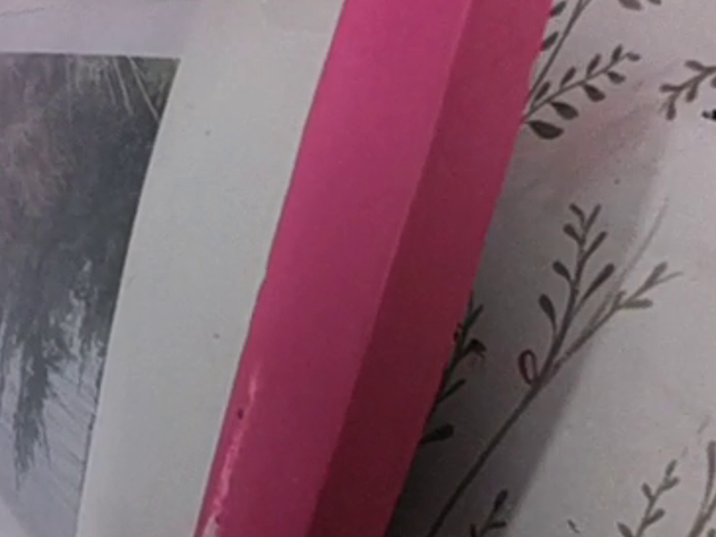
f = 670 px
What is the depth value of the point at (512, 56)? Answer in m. 0.077 meters
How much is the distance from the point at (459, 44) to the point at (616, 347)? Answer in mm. 60 millimeters
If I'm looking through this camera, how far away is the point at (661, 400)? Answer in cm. 10.0 centimeters
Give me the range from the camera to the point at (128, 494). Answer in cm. 12.4 centimeters
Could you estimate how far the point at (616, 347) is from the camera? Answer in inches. 4.2 inches
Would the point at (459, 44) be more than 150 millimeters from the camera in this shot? no
